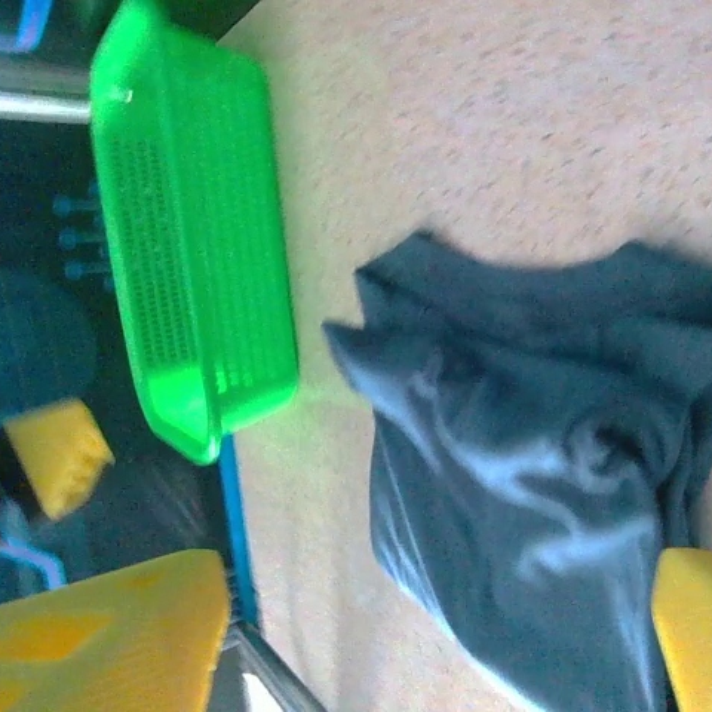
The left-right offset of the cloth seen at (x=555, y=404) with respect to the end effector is 48 millimetres right.
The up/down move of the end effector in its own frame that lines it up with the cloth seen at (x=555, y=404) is 46 millimetres down.
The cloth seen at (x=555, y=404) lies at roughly 233 millimetres from the camera.
